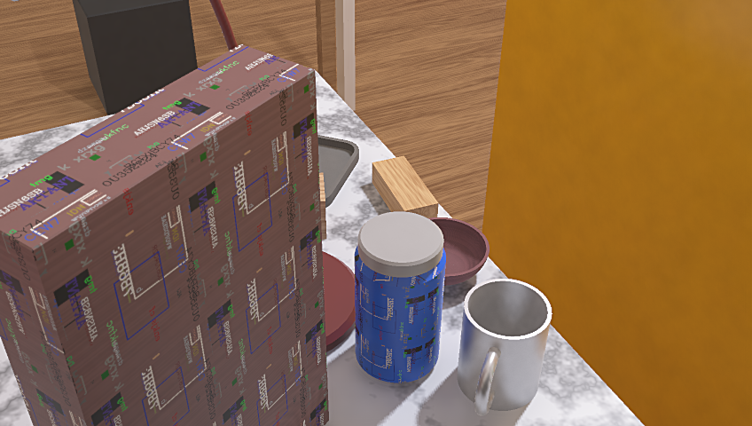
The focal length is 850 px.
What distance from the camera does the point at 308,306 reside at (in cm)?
58.8

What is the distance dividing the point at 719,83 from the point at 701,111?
4.4cm

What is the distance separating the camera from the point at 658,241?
3.597 feet

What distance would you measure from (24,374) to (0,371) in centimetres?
31.1

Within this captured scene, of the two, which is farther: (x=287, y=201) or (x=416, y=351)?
(x=416, y=351)

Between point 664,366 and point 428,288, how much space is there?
629mm

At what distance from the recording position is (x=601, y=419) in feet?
2.263

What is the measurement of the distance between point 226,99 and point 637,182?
0.764 meters

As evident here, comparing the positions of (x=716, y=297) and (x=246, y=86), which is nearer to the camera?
(x=246, y=86)

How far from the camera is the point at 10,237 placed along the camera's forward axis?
0.370m

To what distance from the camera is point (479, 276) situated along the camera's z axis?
826 millimetres

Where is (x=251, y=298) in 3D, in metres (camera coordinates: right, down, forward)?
(-0.077, 0.053, 0.523)

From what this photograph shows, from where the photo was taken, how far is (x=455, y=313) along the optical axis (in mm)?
785

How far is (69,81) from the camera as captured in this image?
2876mm

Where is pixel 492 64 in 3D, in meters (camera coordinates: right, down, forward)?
(0.411, -0.523, 2.996)

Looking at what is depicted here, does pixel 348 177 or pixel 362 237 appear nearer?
pixel 362 237

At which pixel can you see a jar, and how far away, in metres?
(398, 295), 0.650 metres

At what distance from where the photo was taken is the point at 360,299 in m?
0.677
